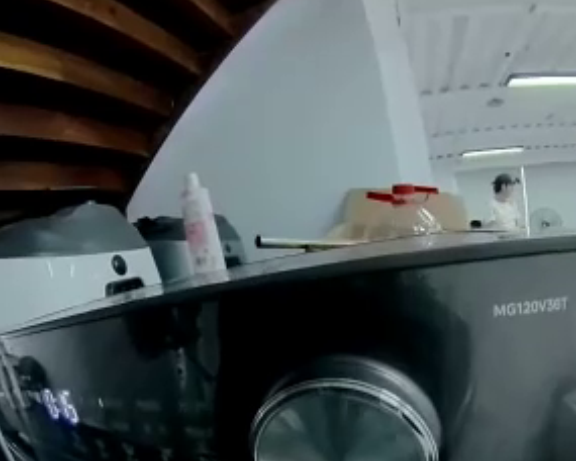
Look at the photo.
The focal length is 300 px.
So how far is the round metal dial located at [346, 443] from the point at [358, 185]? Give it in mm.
Straight-line distance, the round metal dial located at [346, 443] to the point at [358, 185]: 1572 mm.
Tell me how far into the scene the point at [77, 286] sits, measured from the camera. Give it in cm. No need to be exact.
The point at [77, 286] has a depth from the camera of 61 cm.
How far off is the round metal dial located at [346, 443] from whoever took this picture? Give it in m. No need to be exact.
The round metal dial located at [346, 443] lies at roughly 0.08 m from the camera.
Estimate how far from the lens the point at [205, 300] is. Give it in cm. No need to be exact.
The distance from the camera to the point at [205, 300] is 12 cm.
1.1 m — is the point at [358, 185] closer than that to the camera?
no
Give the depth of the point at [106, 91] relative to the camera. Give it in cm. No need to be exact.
The depth of the point at [106, 91] is 141 cm.
